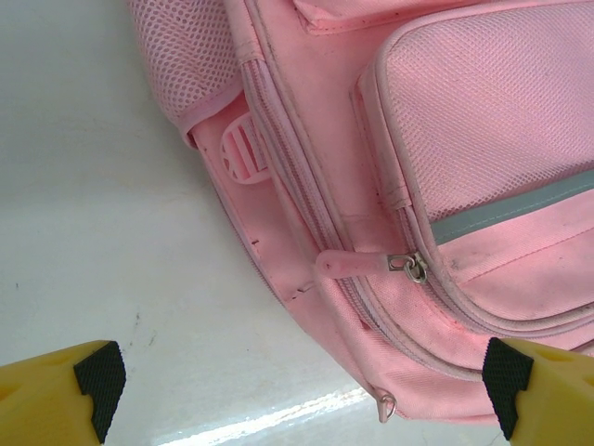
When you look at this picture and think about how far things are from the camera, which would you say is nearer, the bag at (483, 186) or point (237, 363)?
The bag at (483, 186) is closer to the camera.
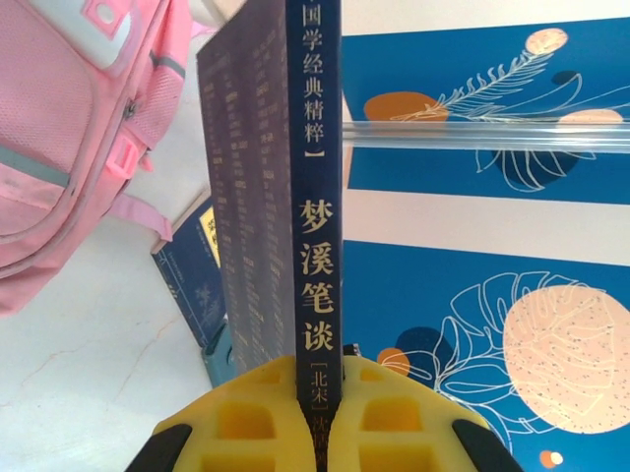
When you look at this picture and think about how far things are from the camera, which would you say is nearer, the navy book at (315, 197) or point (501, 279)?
The navy book at (315, 197) is closer to the camera.
